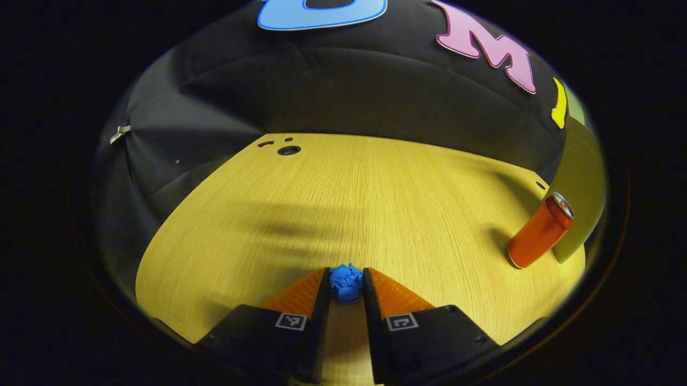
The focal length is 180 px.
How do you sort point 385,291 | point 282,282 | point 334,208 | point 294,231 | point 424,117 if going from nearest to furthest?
point 385,291 → point 282,282 → point 294,231 → point 334,208 → point 424,117

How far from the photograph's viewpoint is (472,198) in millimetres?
237

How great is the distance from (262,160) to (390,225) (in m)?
0.280

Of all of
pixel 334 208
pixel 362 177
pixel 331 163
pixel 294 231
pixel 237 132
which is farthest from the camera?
pixel 237 132

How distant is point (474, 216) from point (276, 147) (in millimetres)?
422

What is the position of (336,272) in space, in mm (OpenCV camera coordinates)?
(-6, 67, 124)

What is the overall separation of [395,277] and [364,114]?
385 millimetres

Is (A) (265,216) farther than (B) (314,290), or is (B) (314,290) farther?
(A) (265,216)

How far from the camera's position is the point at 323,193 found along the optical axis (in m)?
0.232

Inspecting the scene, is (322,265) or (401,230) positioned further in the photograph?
(401,230)

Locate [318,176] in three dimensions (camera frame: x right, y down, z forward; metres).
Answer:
(-0.040, -0.038, 0.266)

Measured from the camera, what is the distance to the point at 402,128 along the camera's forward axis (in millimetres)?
383

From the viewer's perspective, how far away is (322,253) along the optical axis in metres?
0.156

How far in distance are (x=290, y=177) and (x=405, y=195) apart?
179 millimetres

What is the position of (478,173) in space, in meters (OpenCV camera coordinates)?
(0.324, -0.067, 0.316)

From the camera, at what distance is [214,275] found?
0.117m

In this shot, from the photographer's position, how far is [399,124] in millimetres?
375

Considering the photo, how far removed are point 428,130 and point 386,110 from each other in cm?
12.6

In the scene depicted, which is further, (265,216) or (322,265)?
(265,216)

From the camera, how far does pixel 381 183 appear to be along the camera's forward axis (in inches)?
10.14

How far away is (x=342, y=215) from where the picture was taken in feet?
0.656

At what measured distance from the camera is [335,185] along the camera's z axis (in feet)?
0.814

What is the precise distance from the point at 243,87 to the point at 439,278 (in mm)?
554
